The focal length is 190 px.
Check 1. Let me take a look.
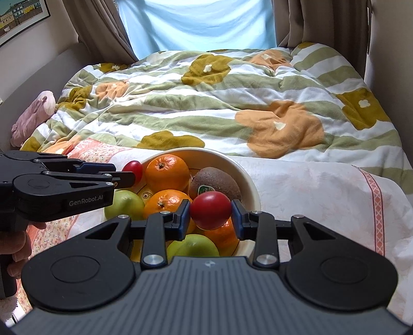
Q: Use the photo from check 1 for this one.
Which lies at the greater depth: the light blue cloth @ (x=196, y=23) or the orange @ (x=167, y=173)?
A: The light blue cloth.
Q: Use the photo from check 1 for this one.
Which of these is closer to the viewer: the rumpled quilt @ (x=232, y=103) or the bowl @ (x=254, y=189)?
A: The bowl.
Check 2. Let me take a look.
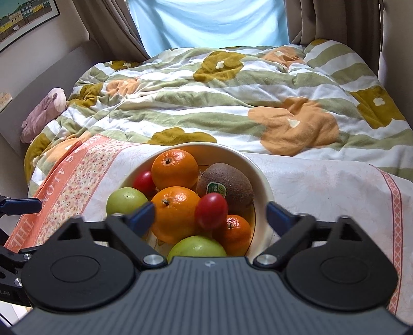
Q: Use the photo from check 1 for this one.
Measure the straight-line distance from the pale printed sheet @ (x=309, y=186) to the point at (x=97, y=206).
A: 0.242 m.
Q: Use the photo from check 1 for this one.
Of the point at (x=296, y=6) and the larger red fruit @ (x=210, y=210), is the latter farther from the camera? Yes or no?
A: No.
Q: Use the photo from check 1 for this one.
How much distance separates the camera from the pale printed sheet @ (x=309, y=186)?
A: 0.229 m.
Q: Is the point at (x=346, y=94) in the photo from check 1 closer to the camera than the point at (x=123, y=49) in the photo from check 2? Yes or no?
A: Yes.
